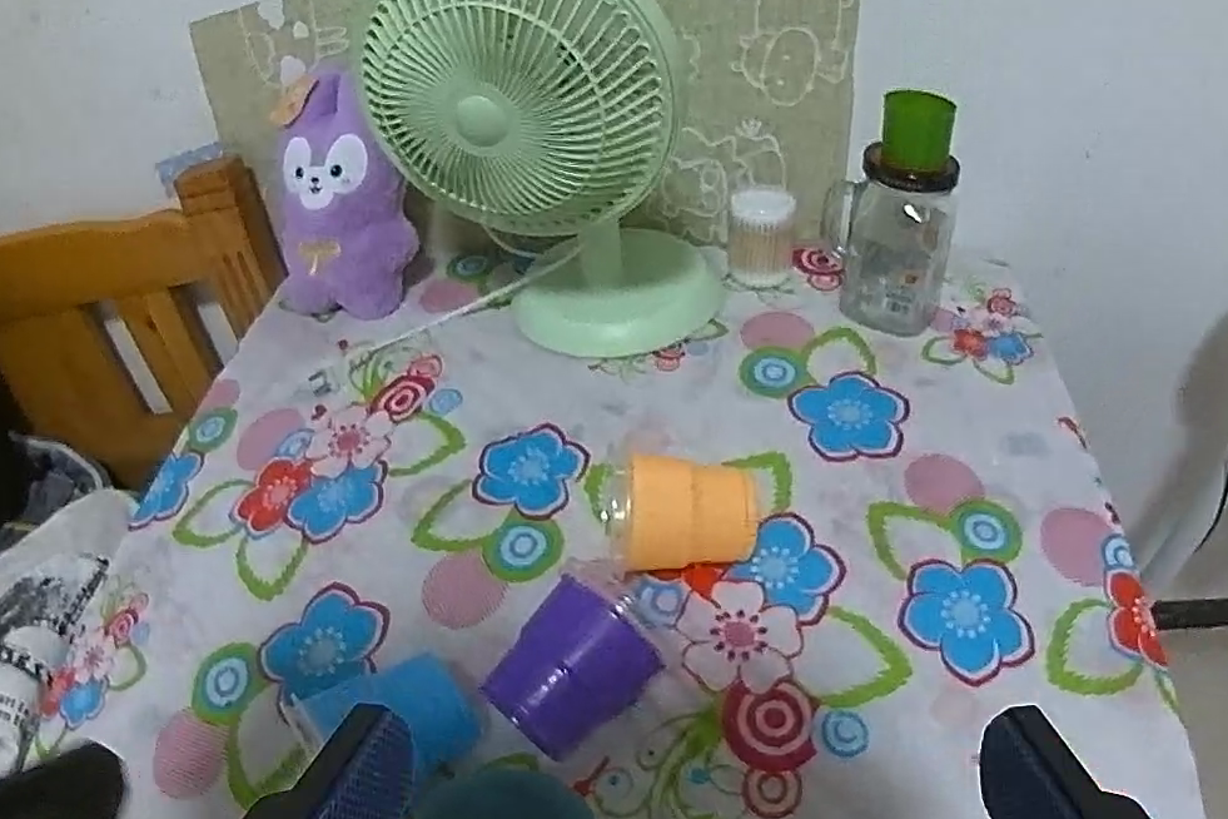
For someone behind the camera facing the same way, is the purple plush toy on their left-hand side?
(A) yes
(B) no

(A) yes

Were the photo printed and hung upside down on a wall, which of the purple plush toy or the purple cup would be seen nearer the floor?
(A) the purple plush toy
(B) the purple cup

(A) the purple plush toy

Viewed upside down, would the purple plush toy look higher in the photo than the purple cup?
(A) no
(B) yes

(A) no

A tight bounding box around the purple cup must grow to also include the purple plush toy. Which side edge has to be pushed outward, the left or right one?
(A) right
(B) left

(B) left

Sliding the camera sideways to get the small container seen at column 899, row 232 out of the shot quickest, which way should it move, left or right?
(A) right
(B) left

(B) left

